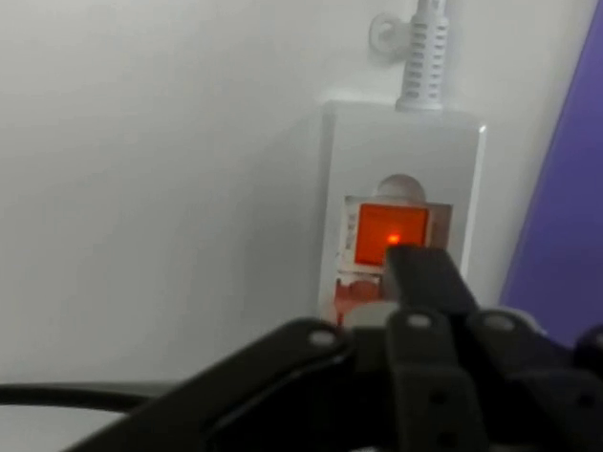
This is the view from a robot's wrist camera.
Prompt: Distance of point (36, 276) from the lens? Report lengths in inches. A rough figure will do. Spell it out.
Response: Ten inches.

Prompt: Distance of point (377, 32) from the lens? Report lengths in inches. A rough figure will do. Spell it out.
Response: Ten inches.

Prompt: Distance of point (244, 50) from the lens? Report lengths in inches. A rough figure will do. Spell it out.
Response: Ten inches.

